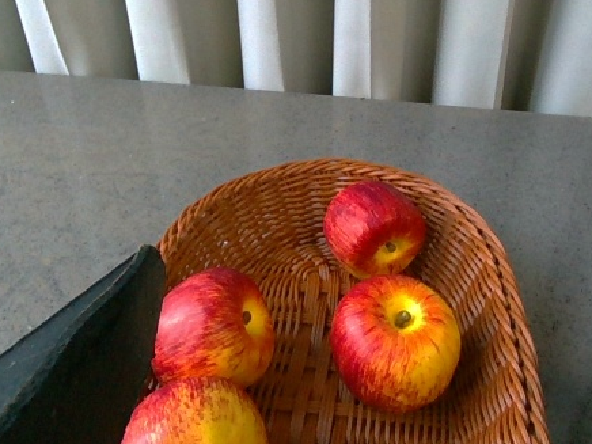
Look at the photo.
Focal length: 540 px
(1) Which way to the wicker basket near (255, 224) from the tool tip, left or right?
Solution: left
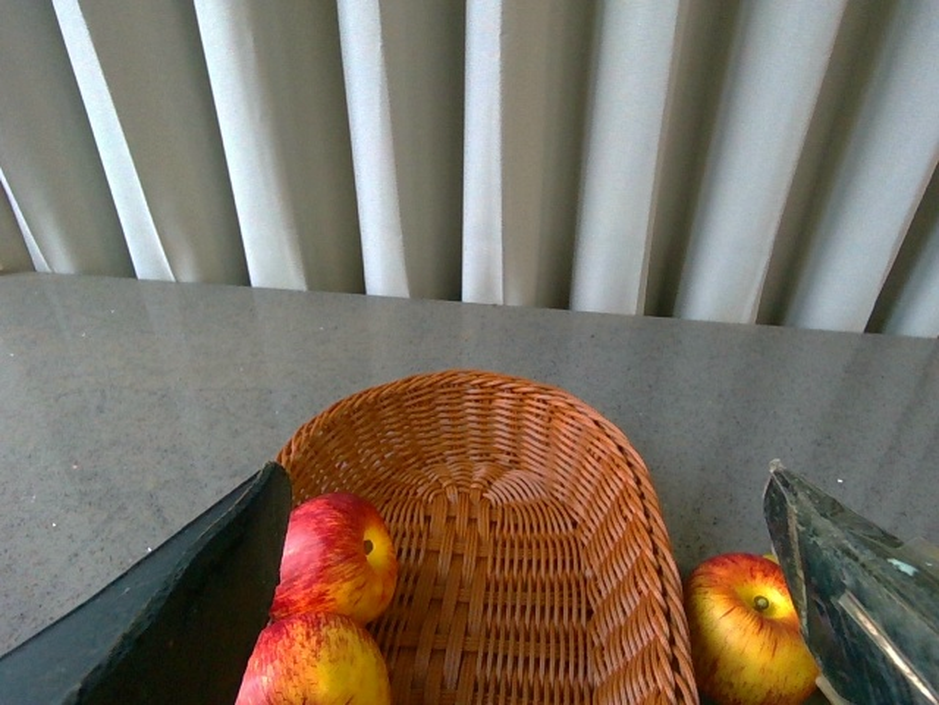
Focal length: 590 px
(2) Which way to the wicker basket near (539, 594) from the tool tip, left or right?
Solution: right
